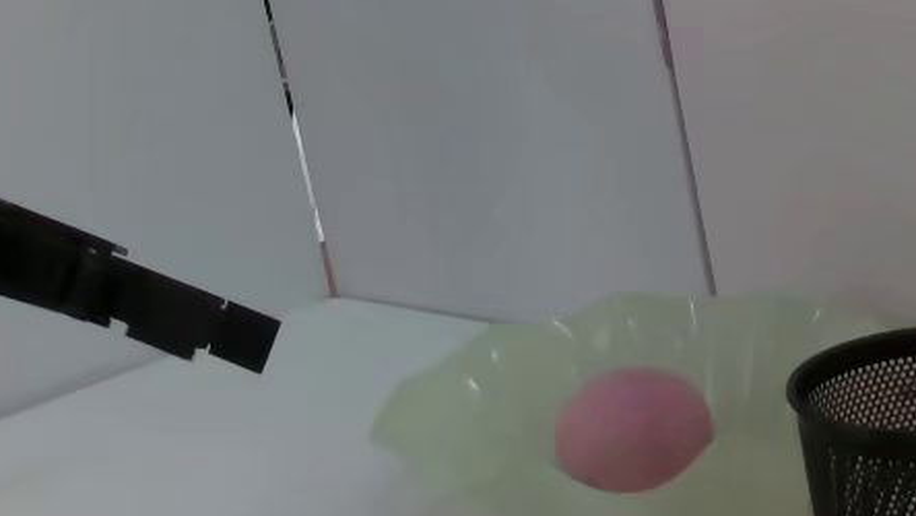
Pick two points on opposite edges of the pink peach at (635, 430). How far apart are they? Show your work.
Physical size: about 6.4 cm
Edge pixels: (558, 430), (712, 430)
Size in pixels = 712 - 558 = 154 px
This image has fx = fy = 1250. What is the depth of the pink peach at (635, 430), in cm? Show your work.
Depth = focal length * physical size / size in pixels = 1250 * 6.4 / 154 = 51.9 cm
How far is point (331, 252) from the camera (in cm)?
99.4
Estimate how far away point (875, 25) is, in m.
0.54
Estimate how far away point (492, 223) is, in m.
0.81
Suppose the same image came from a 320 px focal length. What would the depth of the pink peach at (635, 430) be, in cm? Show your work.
Depth = focal length * physical size / size in pixels = 320 * 6.4 / 154 = 13.3 cm
